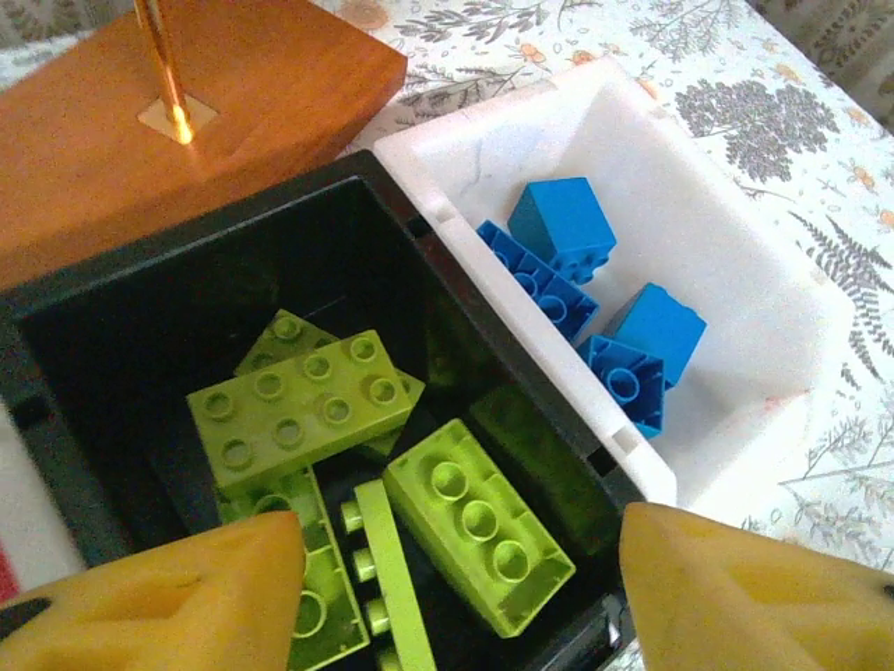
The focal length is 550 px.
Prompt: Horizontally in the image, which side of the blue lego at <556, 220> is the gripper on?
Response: left

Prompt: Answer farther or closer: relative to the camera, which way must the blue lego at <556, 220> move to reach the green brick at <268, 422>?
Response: closer

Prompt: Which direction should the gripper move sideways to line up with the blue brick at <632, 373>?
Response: right

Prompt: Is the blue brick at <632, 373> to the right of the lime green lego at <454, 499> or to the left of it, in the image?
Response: right

